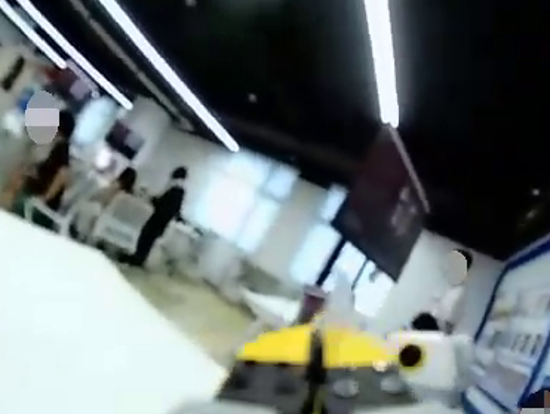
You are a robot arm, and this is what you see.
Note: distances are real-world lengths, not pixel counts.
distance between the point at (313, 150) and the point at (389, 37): 2.86 m.
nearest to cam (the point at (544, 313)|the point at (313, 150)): The point at (544, 313).
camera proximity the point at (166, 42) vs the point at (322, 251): The point at (166, 42).
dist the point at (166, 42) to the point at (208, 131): 2.49 m.
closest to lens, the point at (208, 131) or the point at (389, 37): The point at (389, 37).
